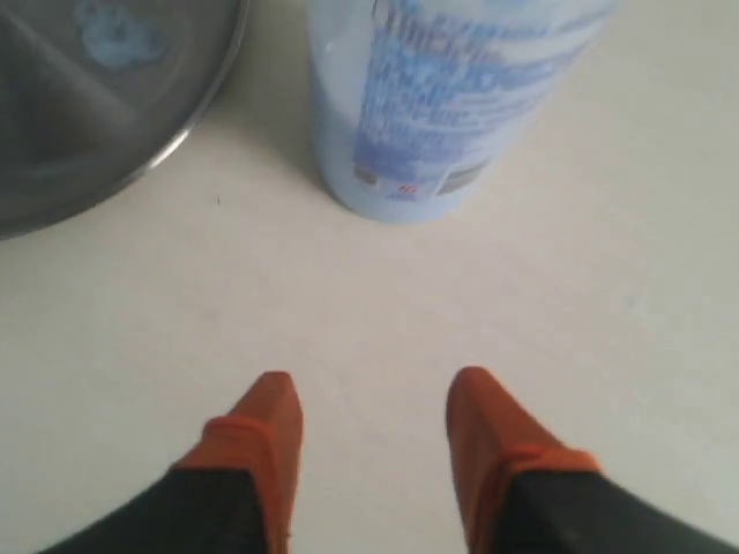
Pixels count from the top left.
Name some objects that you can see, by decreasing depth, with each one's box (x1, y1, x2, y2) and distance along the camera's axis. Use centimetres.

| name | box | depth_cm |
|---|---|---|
| blue residue clump | [74, 0, 166, 70] | 27.9 |
| dark gray metal bowl | [0, 0, 247, 237] | 27.4 |
| light blue plastic bottle | [307, 0, 615, 223] | 15.9 |

